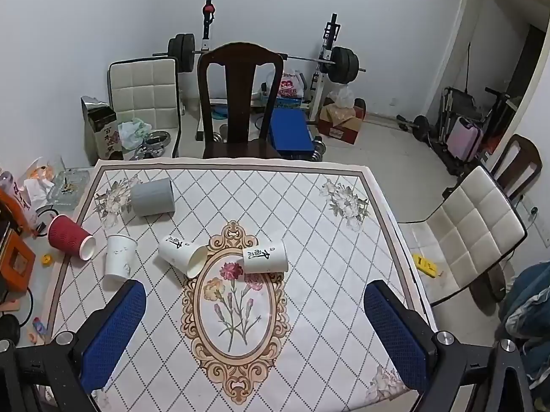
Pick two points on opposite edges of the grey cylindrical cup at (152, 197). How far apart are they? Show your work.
True span ≈ 8.0 cm
Opposite edges: (149, 181), (155, 214)
Apparent span = √((155 − 149)² + (214 − 181)²) = 34 px
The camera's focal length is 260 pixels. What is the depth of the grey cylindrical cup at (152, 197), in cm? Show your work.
Distance = focal length × true span ÷ apparent span = 260 × 8.0 ÷ 34 = 61.2 cm
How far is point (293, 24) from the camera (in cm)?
187.6
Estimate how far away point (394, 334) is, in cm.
7.9
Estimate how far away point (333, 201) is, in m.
0.73
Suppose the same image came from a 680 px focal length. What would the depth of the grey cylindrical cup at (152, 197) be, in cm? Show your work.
Distance = focal length × true span ÷ apparent span = 680 × 8.0 ÷ 34 = 160.0 cm
